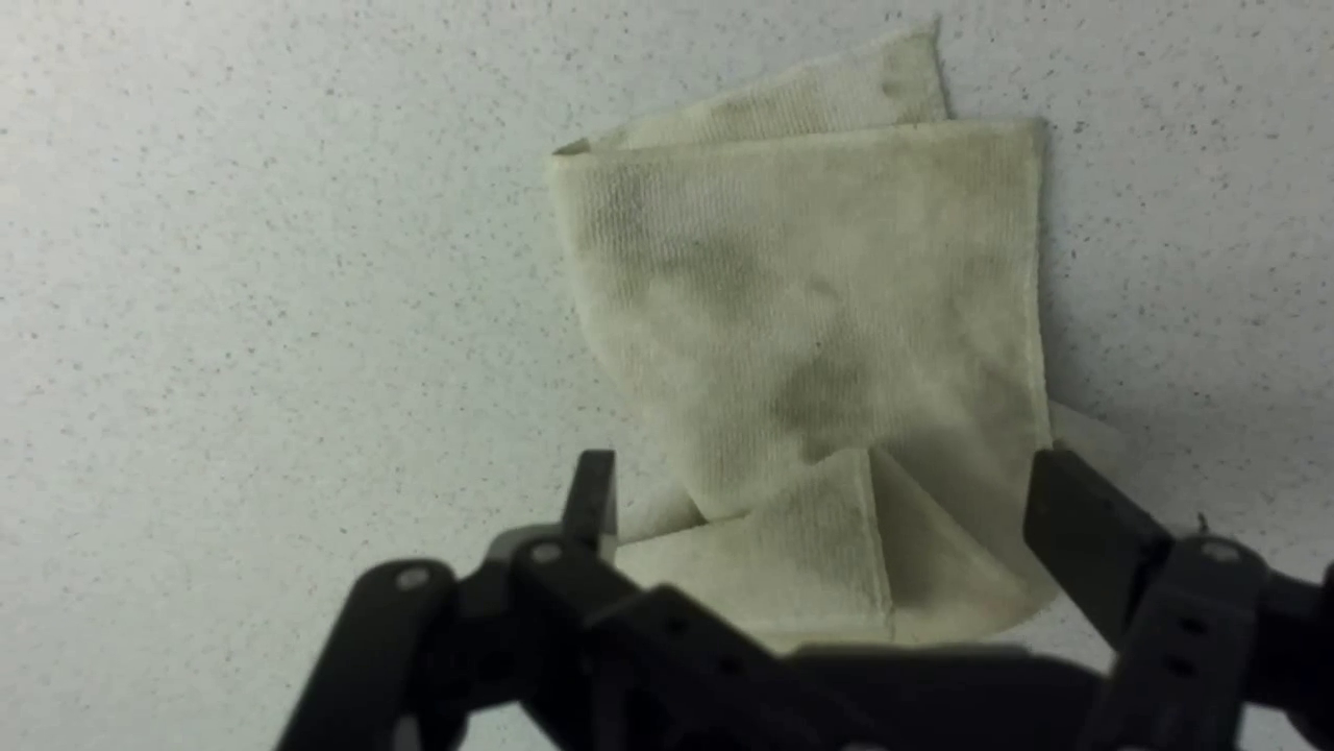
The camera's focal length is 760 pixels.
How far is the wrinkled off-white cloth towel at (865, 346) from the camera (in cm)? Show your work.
Actual span ≈ 14.6 cm
Edges: (622, 390), (1036, 316)
Span in the image = sqrt((1036 - 622)^2 + (390 - 316)^2) = 421 px
Depth = focal length * actual span / span in the image = 760 * 14.6 / 421 = 26.4 cm
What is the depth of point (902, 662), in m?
0.10
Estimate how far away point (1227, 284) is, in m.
0.25
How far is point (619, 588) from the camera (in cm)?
10.6
